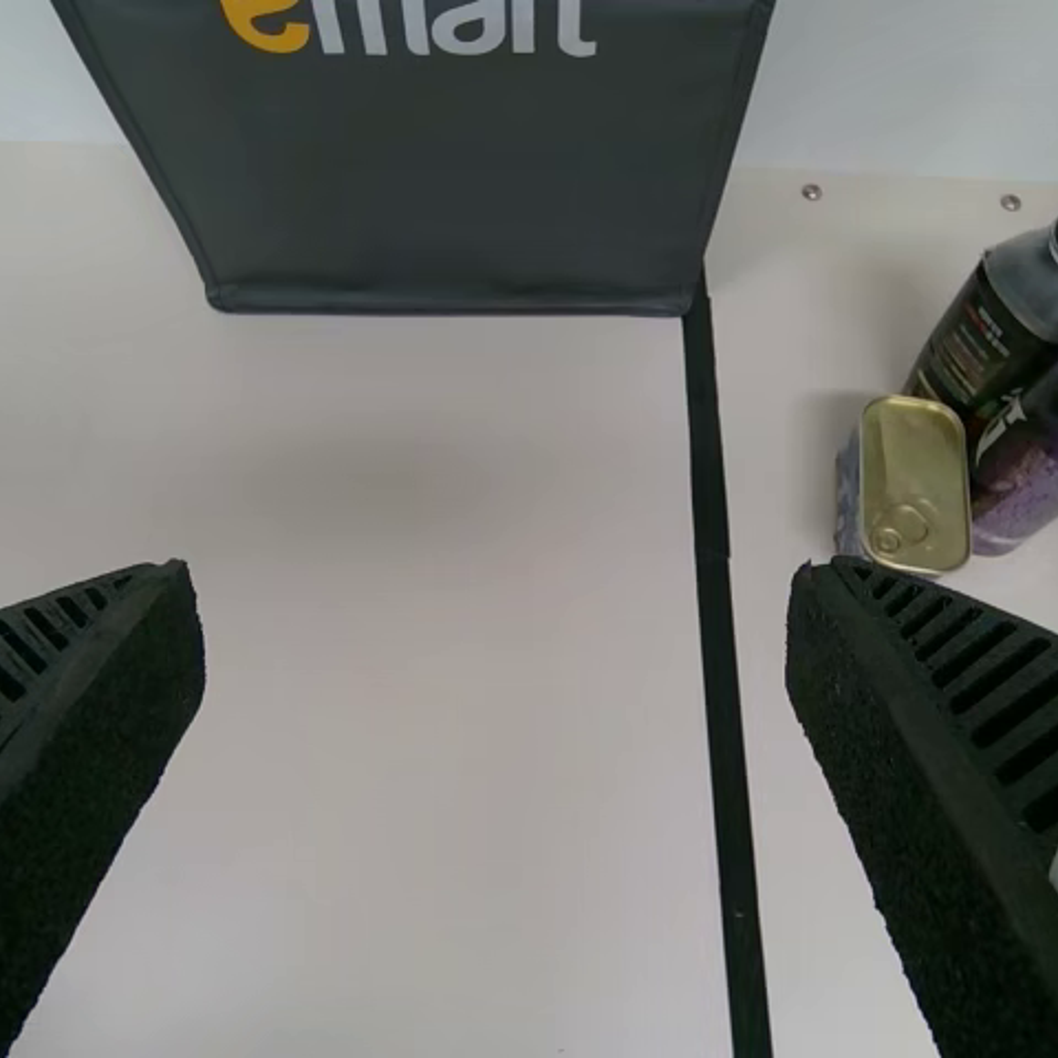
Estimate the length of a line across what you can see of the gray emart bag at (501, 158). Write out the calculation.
True span ≈ 29.1 cm
Edge pixels: (139, 158), (730, 158)
Apparent span = 730 − 139 = 591 px
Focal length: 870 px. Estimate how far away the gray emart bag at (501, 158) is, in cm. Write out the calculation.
Depth = focal length × true span / apparent span = 870 × 29.1 / 591 = 42.8 cm
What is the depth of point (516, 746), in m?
0.425
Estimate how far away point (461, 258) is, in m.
0.492
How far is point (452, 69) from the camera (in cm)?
36.8
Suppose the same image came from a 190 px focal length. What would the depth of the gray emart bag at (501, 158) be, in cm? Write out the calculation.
Depth = focal length × true span / apparent span = 190 × 29.1 / 591 = 9.4 cm
